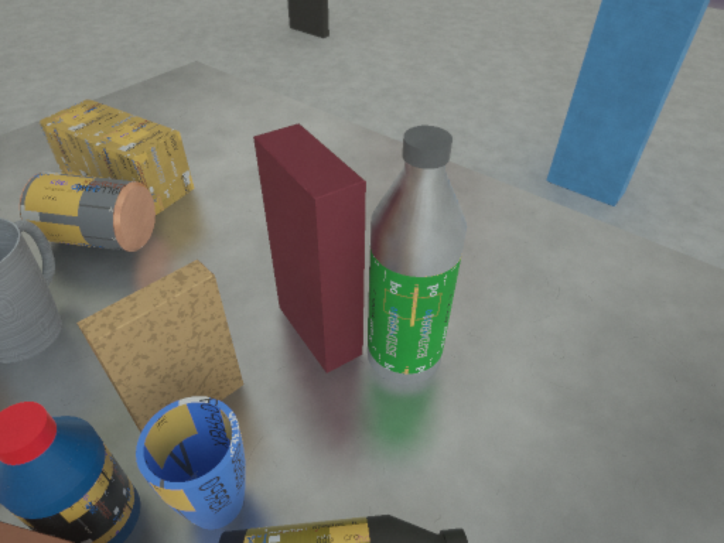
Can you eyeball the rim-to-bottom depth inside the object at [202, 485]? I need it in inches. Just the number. 3.3
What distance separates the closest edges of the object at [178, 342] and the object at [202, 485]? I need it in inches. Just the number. 1.5
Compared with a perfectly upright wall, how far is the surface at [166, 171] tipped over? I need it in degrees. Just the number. 0
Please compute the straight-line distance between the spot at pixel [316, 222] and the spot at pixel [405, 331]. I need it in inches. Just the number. 4.6
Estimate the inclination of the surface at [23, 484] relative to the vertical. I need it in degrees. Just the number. 32
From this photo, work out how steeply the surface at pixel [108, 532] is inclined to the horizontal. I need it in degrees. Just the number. 90
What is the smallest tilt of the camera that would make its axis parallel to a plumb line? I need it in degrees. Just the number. 46
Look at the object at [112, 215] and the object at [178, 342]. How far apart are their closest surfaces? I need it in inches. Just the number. 7.2
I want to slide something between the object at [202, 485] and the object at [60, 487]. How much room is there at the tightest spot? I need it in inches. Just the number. 0.9
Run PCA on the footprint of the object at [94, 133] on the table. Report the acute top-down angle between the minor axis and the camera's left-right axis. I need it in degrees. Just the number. 60
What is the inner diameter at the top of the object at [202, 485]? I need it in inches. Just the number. 2.0
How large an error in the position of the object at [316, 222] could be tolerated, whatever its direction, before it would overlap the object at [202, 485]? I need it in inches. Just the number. 4.0
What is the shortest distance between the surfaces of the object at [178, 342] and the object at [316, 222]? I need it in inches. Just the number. 2.6
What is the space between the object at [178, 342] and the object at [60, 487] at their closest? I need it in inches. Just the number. 1.1
